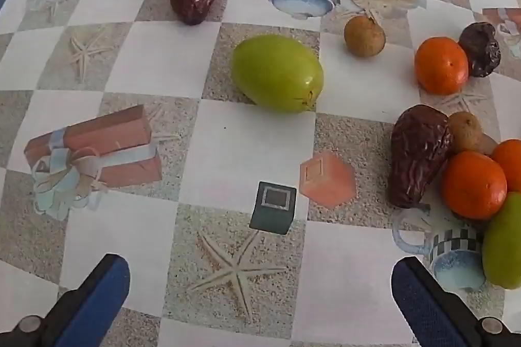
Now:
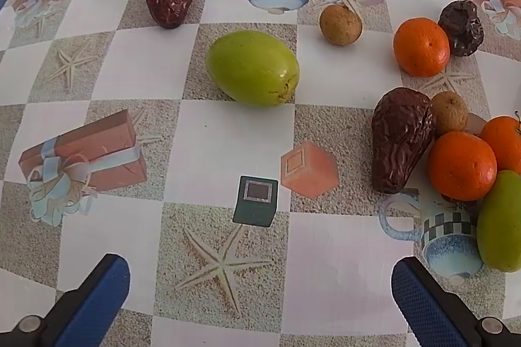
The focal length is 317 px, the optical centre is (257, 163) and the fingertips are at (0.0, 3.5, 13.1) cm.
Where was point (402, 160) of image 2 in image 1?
[420, 176]
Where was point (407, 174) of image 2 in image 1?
[423, 190]
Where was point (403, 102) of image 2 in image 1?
[425, 120]
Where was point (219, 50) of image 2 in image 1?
[245, 52]
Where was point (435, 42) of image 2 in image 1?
[456, 62]
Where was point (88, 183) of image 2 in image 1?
[98, 178]
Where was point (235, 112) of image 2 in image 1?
[255, 116]
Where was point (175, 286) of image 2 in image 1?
[186, 288]
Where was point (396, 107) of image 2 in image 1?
[418, 124]
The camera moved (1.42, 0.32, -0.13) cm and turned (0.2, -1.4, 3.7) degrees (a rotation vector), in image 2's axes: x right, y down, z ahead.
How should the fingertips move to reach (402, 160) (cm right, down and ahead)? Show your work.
In image 1: (420, 176)
Lens distortion: too large to triangulate
Depth by eye ≈ 14.3 cm
Right of the camera ≈ 7.1 cm
Down from the camera ≈ -0.2 cm
Offset = (right, down, depth) − fingertips = (7.1, -0.2, 14.3) − (0.0, 3.5, 13.1) = (7.1, -3.7, 1.2) cm
Would the fingertips close on that exact spot? no
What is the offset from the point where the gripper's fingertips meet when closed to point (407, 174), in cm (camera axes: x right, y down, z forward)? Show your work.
In image 1: (423, 190)
Lens distortion: too large to triangulate
Depth by eye ≈ 14.4 cm
Right of the camera ≈ 7.4 cm
Down from the camera ≈ 0.5 cm
Offset = (right, down, depth) − fingertips = (7.4, 0.5, 14.4) − (0.0, 3.5, 13.1) = (7.4, -3.0, 1.3) cm
Would the fingertips close on that exact spot? no
